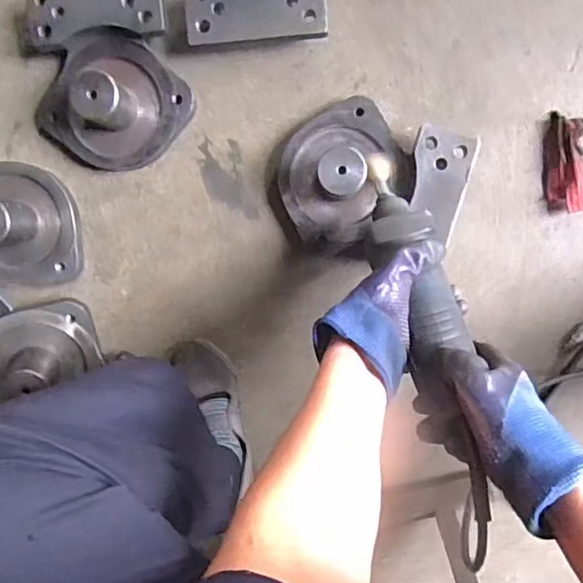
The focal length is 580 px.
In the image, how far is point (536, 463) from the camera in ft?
1.19

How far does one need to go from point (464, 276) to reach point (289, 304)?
0.665ft

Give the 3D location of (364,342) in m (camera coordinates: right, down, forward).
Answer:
(0.055, 0.039, 0.433)

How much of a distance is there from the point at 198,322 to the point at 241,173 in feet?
0.59

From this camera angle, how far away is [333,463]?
37.0 centimetres

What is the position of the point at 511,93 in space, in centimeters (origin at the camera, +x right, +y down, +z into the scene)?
(23.6, -21.2, 62.8)

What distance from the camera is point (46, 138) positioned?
657 mm

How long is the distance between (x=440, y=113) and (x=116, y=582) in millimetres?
548

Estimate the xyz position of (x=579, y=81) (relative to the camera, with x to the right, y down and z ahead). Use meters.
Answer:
(0.306, -0.223, 0.623)

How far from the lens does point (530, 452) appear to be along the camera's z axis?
1.207ft

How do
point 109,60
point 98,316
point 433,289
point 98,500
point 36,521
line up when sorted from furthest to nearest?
point 98,316 → point 109,60 → point 433,289 → point 98,500 → point 36,521

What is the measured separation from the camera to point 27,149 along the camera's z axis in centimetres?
66.3

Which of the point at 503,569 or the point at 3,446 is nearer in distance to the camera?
the point at 3,446

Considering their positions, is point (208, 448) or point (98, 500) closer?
point (98, 500)

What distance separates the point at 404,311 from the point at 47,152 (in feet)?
1.47

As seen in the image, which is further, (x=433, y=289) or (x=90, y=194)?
(x=90, y=194)

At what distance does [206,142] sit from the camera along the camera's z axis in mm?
653

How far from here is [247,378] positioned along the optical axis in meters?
0.67

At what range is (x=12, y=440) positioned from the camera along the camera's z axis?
277mm

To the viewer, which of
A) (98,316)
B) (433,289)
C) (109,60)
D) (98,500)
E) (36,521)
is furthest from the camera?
(98,316)

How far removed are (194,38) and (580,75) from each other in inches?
16.06

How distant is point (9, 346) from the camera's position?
64.2 centimetres

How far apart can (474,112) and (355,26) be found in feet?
0.52
